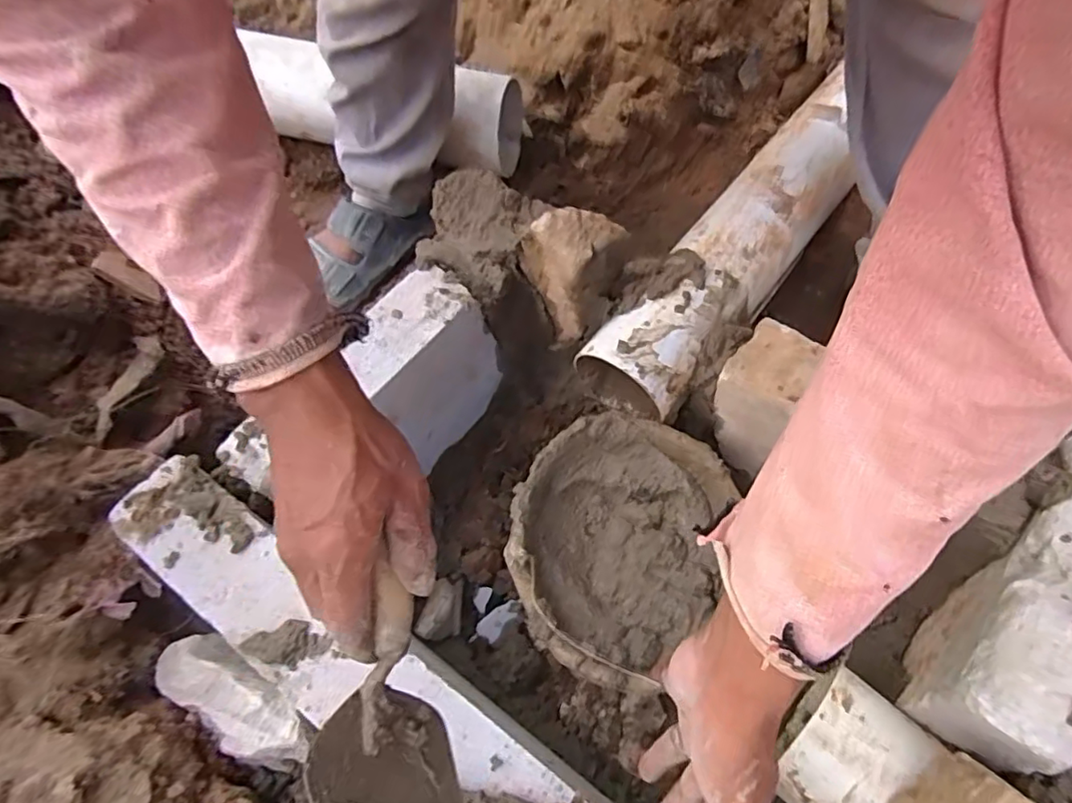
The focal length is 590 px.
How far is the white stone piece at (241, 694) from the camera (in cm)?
46.6
